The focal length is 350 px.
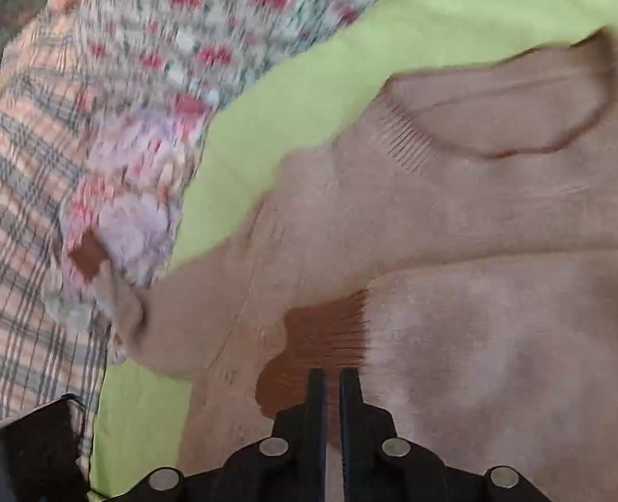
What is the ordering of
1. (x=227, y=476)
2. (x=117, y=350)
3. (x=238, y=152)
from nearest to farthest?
1. (x=227, y=476)
2. (x=238, y=152)
3. (x=117, y=350)

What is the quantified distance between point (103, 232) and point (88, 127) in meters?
0.207

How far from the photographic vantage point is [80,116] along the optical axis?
20.27 inches

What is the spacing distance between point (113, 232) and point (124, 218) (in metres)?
0.028

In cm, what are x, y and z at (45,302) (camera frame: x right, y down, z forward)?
(-46.0, 7.1, 49.2)

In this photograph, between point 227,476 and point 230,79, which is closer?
point 227,476

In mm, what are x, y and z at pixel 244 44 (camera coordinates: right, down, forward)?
(-79, -249, 372)

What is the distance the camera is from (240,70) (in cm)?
40.6

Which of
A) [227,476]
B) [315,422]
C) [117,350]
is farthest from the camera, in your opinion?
[117,350]

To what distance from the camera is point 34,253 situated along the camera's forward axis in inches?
19.49

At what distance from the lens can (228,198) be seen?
31.0 cm

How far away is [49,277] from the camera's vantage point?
1.636ft

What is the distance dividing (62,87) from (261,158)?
496 mm

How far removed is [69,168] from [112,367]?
36.4 centimetres

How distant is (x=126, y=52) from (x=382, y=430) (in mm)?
554

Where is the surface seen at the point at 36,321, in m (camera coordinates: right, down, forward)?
(-0.469, 0.101, 0.470)

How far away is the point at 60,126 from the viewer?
19.50 inches

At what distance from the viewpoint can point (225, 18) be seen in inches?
13.33

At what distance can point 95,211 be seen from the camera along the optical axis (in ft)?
1.579

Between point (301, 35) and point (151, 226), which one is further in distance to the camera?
point (151, 226)

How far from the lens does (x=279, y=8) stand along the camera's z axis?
316 millimetres

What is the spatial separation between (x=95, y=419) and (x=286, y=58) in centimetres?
51.5

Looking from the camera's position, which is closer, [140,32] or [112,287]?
[140,32]
